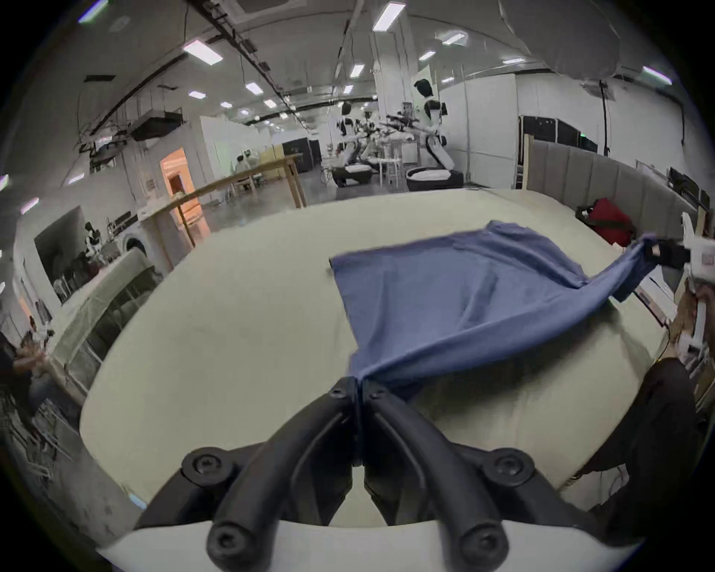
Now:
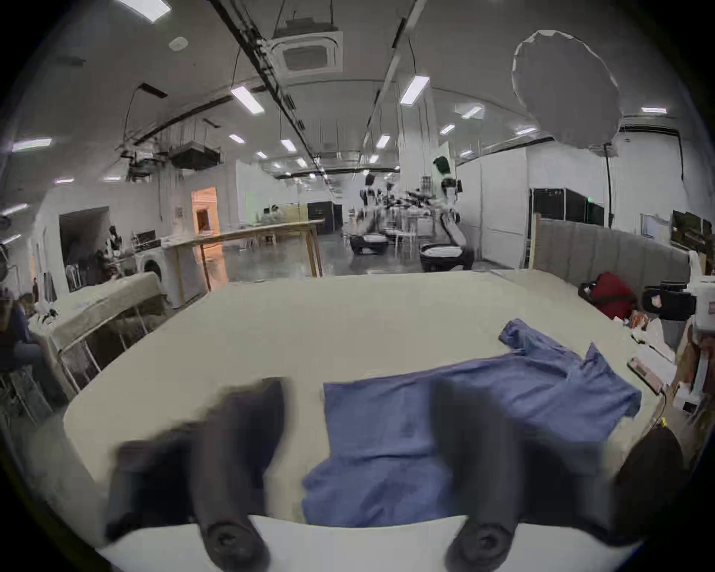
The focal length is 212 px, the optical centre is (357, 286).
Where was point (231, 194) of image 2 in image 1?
[200, 150]
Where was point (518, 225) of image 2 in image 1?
[509, 150]
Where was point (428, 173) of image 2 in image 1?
[408, 99]
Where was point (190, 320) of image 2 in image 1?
[179, 277]
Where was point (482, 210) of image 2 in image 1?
[469, 135]
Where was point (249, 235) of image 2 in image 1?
[226, 184]
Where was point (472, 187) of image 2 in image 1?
[457, 112]
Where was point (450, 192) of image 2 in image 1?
[435, 115]
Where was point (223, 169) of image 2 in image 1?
[189, 128]
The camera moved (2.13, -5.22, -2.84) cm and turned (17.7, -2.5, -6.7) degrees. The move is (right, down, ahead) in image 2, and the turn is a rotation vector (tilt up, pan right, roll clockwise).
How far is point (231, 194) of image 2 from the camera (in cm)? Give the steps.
Match in image 1: (200, 150)
Lens distortion: too large to triangulate
Estimated depth ≈ 560.5 cm
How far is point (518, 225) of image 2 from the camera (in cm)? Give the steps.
Match in image 1: (509, 150)
Lens distortion: too large to triangulate
Estimated depth ≈ 227.3 cm
